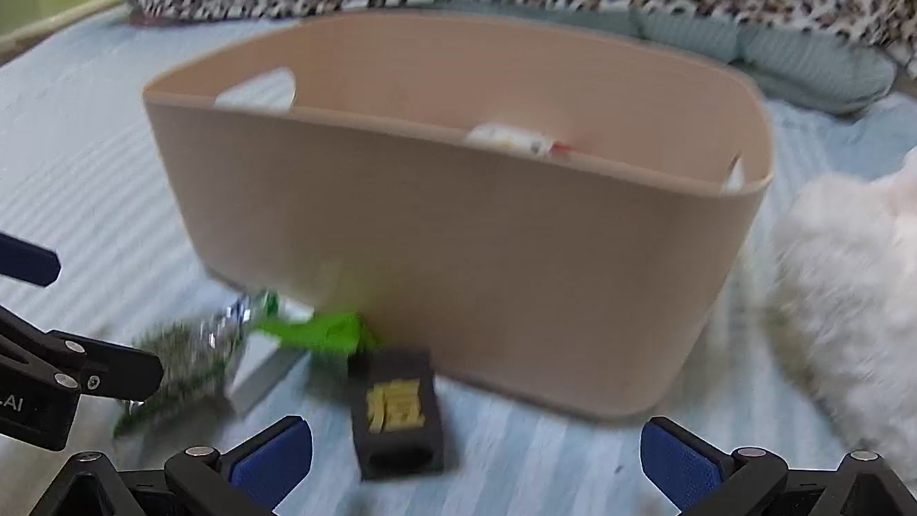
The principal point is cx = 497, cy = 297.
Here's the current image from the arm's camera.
Can you work out the 3D position of the white fluffy toy relative to the camera? Please use x right, y down, z forward and give the numbers in centimetres. -> (18.2, -0.1, 16.8)
